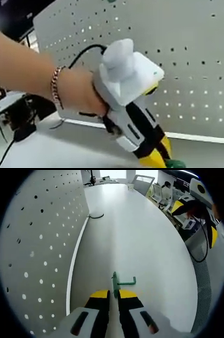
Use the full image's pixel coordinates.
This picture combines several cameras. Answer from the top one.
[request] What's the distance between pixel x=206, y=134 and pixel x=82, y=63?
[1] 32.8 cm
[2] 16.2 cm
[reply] 1
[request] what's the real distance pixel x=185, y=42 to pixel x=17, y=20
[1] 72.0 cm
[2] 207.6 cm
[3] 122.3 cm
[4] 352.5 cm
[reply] 1
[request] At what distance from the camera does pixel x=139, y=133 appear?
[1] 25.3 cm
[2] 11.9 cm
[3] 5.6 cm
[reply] 1
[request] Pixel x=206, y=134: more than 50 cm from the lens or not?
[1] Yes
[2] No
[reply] 2
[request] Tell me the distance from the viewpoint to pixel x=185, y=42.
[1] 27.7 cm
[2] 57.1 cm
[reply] 1
